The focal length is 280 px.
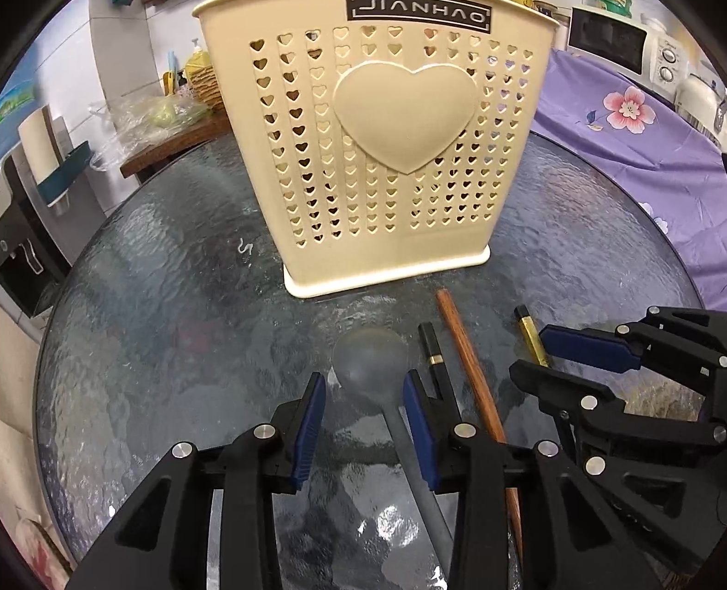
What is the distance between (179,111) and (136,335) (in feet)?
2.197

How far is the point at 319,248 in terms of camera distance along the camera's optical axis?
14.1cm

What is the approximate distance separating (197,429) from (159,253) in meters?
0.171

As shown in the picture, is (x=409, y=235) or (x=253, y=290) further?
(x=253, y=290)

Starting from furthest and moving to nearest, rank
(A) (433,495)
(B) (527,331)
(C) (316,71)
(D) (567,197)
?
(D) (567,197) → (B) (527,331) → (A) (433,495) → (C) (316,71)

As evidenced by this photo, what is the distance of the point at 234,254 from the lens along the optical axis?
195mm

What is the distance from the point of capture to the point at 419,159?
0.356ft

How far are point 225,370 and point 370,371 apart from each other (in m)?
0.079

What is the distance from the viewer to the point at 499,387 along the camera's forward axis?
125 mm

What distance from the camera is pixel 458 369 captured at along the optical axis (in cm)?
13.3

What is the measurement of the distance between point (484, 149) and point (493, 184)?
26 millimetres

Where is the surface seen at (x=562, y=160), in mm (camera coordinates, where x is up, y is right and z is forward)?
(206, 297, 309)

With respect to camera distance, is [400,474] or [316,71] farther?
[400,474]

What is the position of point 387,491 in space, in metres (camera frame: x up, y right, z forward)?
(-0.084, 0.010, 0.099)

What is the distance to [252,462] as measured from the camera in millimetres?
62

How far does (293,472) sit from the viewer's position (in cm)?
6.4

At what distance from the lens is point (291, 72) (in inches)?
2.75
